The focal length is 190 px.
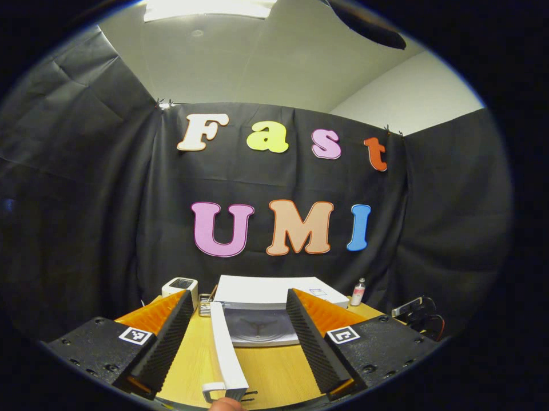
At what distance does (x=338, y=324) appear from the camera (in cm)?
8.4

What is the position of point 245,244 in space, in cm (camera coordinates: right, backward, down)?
(-13.5, -83.3, 20.7)

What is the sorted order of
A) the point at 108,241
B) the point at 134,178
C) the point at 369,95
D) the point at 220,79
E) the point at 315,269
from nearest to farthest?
the point at 108,241
the point at 134,178
the point at 315,269
the point at 220,79
the point at 369,95

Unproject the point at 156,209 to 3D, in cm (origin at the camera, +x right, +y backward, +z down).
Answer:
(-57.4, -76.5, 2.2)

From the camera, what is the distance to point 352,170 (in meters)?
0.993

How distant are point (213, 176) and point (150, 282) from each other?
0.705 m

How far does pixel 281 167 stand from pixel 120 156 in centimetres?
79.9

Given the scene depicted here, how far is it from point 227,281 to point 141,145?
88.2 cm

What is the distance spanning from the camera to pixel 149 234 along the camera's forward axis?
28.31 inches

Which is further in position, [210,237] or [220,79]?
[220,79]

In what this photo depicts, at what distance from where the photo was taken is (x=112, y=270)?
0.513m

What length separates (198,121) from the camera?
35.51 inches

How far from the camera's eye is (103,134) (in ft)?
1.435

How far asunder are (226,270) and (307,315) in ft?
2.600

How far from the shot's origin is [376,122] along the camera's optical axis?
1.415 m

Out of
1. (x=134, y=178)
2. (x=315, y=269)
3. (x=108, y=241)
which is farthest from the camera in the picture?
(x=315, y=269)

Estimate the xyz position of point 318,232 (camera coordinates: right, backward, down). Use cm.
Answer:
(22.4, -89.8, 15.3)

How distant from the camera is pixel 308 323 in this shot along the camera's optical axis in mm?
89

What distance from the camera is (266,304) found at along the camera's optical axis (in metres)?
0.416

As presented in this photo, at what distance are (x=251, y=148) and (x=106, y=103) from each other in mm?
780

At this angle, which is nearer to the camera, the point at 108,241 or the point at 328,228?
the point at 108,241

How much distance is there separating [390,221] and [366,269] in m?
0.355

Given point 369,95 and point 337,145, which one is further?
point 369,95
